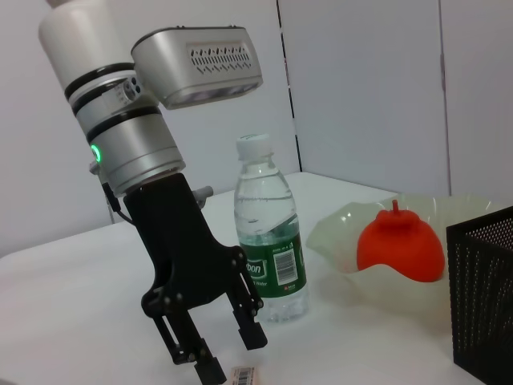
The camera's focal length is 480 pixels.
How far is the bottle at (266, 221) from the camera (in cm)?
45.4
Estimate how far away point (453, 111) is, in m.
0.65
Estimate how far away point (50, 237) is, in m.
0.85
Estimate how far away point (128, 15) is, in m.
0.84
